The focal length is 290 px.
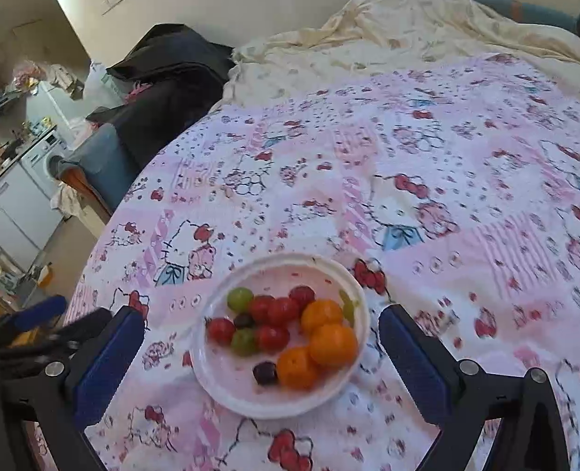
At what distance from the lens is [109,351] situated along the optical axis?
7.6 centimetres

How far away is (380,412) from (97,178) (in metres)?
0.635

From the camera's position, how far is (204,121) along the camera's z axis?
705 millimetres

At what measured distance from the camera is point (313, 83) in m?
0.830

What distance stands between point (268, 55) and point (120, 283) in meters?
1.226

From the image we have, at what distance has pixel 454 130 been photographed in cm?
42.1

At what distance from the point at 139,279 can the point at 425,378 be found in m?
0.424

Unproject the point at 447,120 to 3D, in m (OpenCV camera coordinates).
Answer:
(0.299, -0.208, 0.446)

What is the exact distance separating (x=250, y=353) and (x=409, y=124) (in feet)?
1.505

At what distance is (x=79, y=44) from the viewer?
1857 mm

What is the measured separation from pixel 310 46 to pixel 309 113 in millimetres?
775

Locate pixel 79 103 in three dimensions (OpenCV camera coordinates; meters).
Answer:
(-2.265, -1.452, 2.264)

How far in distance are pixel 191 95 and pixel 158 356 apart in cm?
102.8

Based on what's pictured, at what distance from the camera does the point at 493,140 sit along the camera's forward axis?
37.2cm

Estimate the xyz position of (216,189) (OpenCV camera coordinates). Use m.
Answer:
(-0.135, -0.086, 0.515)

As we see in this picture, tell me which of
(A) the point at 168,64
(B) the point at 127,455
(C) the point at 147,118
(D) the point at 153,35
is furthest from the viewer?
(D) the point at 153,35

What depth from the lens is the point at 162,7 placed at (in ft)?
3.445

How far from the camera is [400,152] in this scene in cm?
42.8

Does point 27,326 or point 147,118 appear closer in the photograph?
point 27,326

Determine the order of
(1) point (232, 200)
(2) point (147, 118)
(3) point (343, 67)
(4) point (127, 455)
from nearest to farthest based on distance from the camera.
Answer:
(4) point (127, 455) < (1) point (232, 200) < (2) point (147, 118) < (3) point (343, 67)

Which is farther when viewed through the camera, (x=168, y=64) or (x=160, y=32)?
(x=160, y=32)

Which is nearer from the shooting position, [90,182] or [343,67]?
[90,182]

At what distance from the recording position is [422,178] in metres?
0.374
